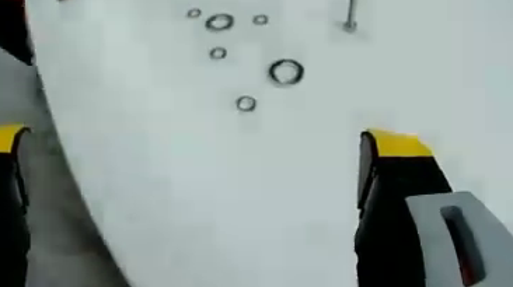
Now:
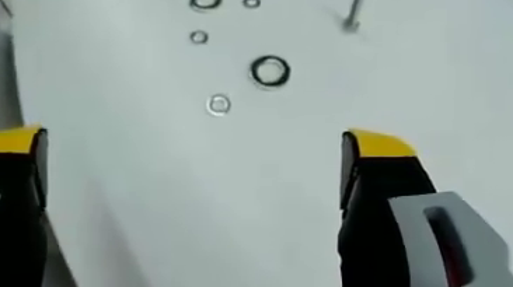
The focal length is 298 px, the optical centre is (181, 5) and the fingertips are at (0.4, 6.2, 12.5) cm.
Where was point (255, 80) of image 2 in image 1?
[274, 81]
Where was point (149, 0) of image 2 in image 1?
[165, 29]
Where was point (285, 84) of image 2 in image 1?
[300, 81]
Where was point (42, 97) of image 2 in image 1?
[74, 120]
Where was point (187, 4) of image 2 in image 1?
[202, 28]
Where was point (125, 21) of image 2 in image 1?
[146, 48]
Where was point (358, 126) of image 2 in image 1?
[375, 126]
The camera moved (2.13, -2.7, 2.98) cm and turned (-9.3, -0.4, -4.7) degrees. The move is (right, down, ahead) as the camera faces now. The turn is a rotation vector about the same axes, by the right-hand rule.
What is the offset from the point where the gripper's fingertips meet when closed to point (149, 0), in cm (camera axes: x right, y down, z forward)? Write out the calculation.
Same point in image 1: (165, 29)
Lens distortion: small
With the camera's turn undone = (165, 29) rotated by (9.3, 0.4, 4.7) degrees = (167, -21)
Disparity in y = -21 - 0 = -21 px
Pixels from centre = -21 - 5 = -26 px
Depth = (focal length * move down - pixels from centre * move ahead) / disparity = (298 * (-2.7) - (-26) * 2.98) / (-21) = (-804.6 - (-77.48)) / (-21) = -727.12 / (-21) = 34.6 cm
Right of the camera = (x - centre x) * depth / focal length = (149 - 181) * 34.6 / 298 = -3.7 cm
Down from the camera = (y - centre y) * depth / focal length = (0 - 5) * 34.6 / 298 = -0.6 cm
Offset = (right, down, depth) - fingertips = (-3.7, -0.6, 34.6) - (0.4, 6.2, 12.5) = (-4.1, -6.8, 22.1) cm
Between the fingers? no
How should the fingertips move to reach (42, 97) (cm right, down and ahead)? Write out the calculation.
Same point in image 1: (74, 120)
Lens distortion: noticeable, but triangulation still works here
With the camera's turn undone = (74, 120) rotated by (9.3, 0.4, 4.7) degrees = (74, 59)
Disparity in y = 59 - 97 = -38 px
Pixels from centre = 59 - 5 = 54 px
Depth = (focal length * move down - pixels from centre * move ahead) / disparity = (298 * (-2.7) - 54 * 2.98) / (-38) = (-804.6 - 160.92) / (-38) = -965.52 / (-38) = 25.4 cm
Right of the camera ~ -13.3 cm
Down from the camera ~ 8.8 cm
Offset = (right, down, depth) - fingertips = (-13.3, 8.8, 25.4) - (0.4, 6.2, 12.5) = (-13.7, 2.6, 12.9) cm
Between the fingers? no
